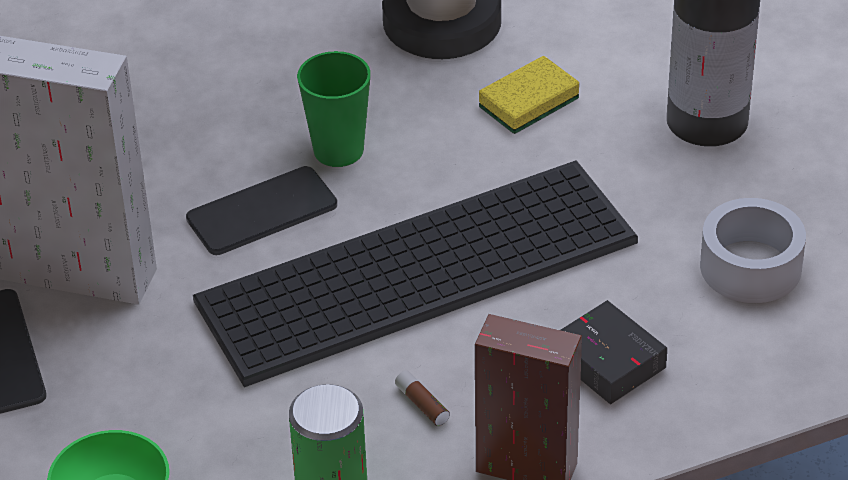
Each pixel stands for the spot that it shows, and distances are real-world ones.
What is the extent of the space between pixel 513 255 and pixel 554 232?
53mm

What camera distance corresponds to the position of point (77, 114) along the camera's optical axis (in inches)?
86.18

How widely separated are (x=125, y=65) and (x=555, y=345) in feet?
1.60

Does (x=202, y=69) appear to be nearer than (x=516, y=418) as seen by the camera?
No

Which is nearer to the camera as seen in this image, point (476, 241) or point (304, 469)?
point (304, 469)

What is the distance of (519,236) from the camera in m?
2.39

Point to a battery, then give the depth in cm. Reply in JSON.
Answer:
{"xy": [422, 398], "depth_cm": 223.0}

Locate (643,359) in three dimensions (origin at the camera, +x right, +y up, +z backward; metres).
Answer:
(0.209, -0.114, -2.243)

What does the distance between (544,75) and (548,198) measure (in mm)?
188

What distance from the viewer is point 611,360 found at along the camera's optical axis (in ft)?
7.36

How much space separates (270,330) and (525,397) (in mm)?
325

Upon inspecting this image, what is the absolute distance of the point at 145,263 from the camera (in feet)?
7.71

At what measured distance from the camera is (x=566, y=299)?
2.35 meters

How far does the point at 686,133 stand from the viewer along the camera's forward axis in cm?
250.2

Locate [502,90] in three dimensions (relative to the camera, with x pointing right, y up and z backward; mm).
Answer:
(84, 161, -2539)

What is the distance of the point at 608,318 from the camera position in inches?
89.87

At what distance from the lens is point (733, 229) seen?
2383 mm

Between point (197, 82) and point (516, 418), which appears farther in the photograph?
point (197, 82)
